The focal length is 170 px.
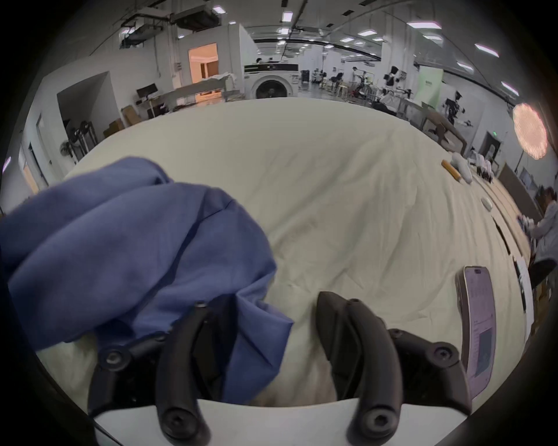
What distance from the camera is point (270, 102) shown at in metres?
0.568

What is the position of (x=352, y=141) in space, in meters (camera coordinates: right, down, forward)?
(0.143, -0.159, 0.277)

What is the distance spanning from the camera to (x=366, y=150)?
257mm

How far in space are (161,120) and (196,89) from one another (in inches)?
49.08

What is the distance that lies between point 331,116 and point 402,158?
0.859 feet

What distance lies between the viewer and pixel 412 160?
0.848 ft

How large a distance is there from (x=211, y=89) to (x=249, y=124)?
173.8 centimetres

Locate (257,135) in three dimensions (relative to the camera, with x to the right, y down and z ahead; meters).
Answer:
(-0.041, -0.169, 0.287)

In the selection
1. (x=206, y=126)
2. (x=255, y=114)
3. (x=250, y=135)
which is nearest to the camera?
(x=250, y=135)

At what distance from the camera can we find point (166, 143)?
304mm

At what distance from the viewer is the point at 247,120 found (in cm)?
36.1

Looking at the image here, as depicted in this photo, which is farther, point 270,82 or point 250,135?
point 270,82

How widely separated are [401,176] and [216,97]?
664.7 cm

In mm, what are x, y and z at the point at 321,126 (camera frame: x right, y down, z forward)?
(96, -220, 327)

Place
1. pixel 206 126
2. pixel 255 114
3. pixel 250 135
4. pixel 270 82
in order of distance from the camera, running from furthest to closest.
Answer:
pixel 270 82
pixel 255 114
pixel 206 126
pixel 250 135

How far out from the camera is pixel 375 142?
0.951 feet

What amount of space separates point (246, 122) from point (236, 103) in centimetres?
38.3

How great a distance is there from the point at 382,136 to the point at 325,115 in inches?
7.17

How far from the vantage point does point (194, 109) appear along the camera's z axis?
0.613 metres

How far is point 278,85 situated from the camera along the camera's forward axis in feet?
4.740

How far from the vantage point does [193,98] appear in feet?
15.672

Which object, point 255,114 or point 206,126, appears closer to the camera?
point 206,126

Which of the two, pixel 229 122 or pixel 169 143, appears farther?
pixel 229 122
